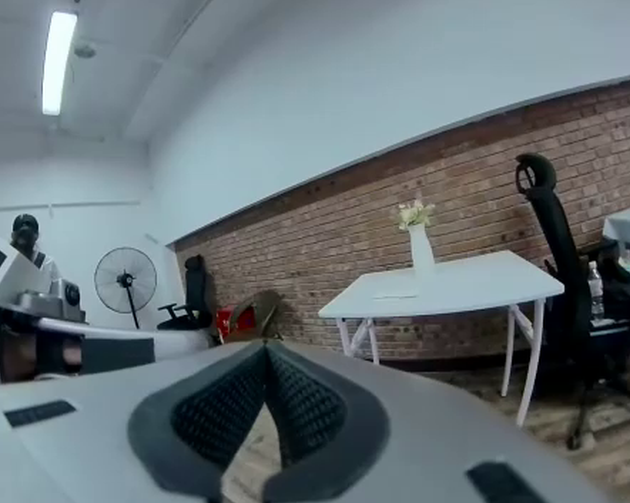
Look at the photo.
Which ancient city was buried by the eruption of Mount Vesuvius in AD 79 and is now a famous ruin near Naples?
The city was Pompeii.

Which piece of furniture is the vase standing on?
Table

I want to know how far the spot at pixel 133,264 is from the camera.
2.04 meters

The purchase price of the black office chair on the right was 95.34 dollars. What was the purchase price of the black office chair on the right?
95.34 dollars

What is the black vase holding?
The vase is white, not black, and it holds flowers.

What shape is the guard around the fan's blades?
Round

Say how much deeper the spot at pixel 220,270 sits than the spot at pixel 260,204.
0.42 meters

